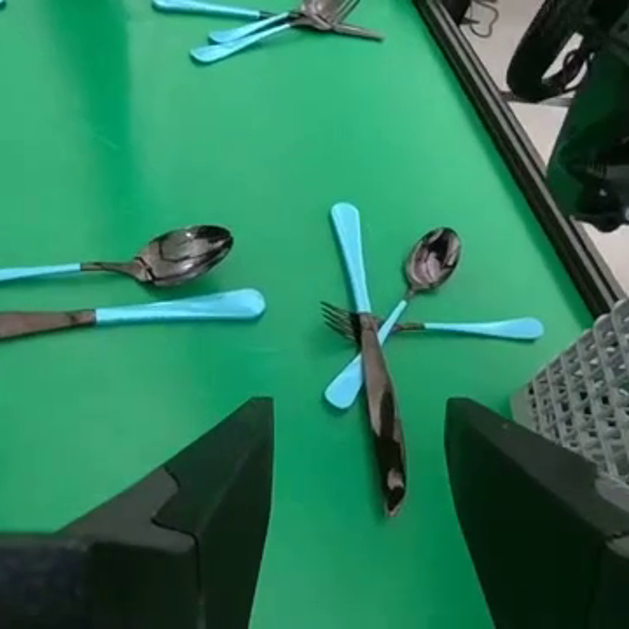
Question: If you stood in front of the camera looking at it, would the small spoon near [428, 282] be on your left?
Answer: yes

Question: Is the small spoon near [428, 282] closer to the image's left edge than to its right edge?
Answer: no

